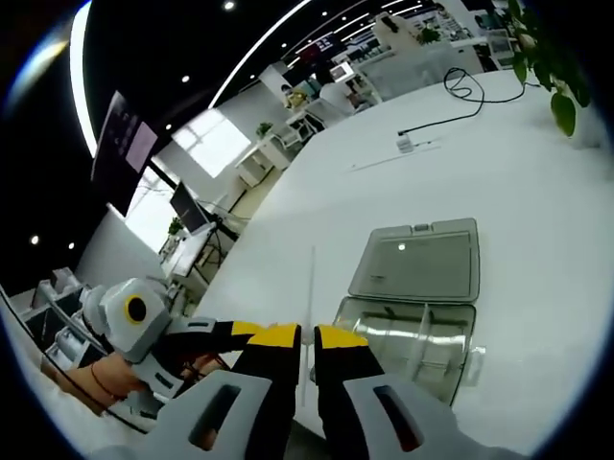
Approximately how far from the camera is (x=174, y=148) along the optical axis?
13.111 ft

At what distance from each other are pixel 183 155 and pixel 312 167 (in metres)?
4.95

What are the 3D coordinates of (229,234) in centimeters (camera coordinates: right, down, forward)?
(-41.8, 0.1, 103.0)

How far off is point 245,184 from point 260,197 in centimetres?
154.8

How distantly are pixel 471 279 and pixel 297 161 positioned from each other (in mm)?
966

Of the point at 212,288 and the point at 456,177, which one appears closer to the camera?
the point at 456,177

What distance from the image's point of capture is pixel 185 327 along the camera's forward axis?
0.17m

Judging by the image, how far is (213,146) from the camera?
465.9cm

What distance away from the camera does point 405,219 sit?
12.60 inches

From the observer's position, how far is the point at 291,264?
0.46 meters

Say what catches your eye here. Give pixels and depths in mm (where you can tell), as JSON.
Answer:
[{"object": "clear divider", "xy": [312, 278]}, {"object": "open box", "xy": [413, 335], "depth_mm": 196}]

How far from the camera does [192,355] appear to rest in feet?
0.54

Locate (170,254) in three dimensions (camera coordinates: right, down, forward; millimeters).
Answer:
(-2144, 318, 2625)

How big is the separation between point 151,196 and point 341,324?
5140mm

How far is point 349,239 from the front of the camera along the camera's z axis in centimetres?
38.5

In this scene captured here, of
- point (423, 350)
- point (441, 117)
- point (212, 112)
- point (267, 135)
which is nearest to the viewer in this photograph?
point (423, 350)

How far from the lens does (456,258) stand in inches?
7.70
